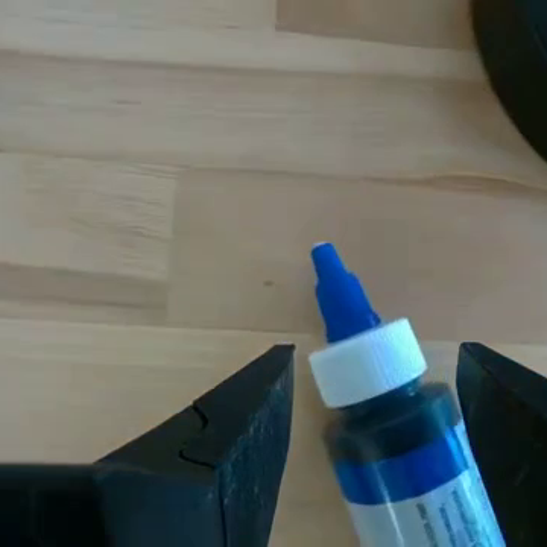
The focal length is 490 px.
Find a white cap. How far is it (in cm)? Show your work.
Pixel: (366, 365)
Opposite edges: (318, 384), (418, 345)
Span in pixels = √((418 − 318)² + (384 − 345)²) = 107 px
True span ≈ 2.7 cm
Depth = focal length × true span ÷ span in pixels = 490 × 2.7 ÷ 107 = 12.4 cm
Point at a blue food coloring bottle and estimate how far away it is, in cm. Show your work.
Pixel: (411, 483)
Opposite edges: (330, 422), (442, 384)
Span in pixels = √((442 − 330)² + (422 − 384)²) = 118 px
True span ≈ 2.9 cm
Depth = focal length × true span ÷ span in pixels = 490 × 2.9 ÷ 118 = 12.0 cm
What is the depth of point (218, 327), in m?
0.141
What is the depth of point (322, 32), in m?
0.158
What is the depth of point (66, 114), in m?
0.143
